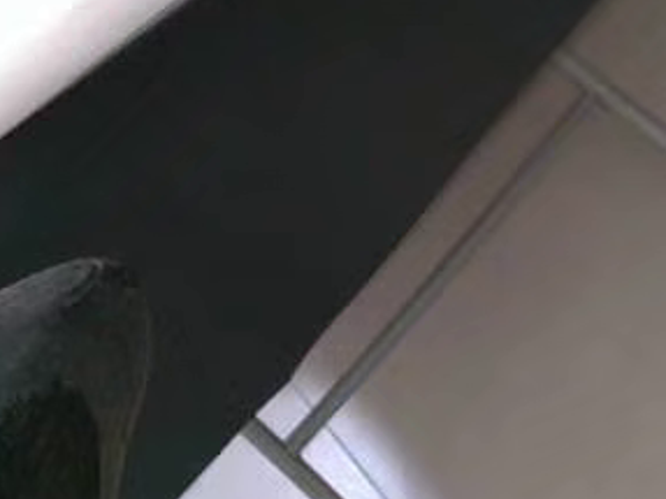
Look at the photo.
**Question:** Along the viewing direction, how far away is the spot at pixel x=346, y=472? Answer in a sentence.
**Answer:** The distance between the lens and the spot at pixel x=346, y=472 is 36.1 in.

**Question:** Could you estimate how far the spot at pixel x=544, y=451 is from the camera? Answer in a sentence.
**Answer:** The photo places the spot at pixel x=544, y=451 at a depth of 32.7 in.

**Question:** At what distance from the camera does the spot at pixel x=488, y=463 appear? Answer in a sentence.
**Answer:** The estimated depth of the spot at pixel x=488, y=463 from the camera is 33.6 in.

**Question:** distance camera the spot at pixel x=532, y=421
Answer in a sentence.
**Answer:** The camera is separated from the spot at pixel x=532, y=421 by 33.2 in.

**Question:** Tell me the distance from the viewpoint to the spot at pixel x=59, y=493. Answer in a sentence.
**Answer:** From where the picture was taken, the spot at pixel x=59, y=493 is about 3.0 in away.

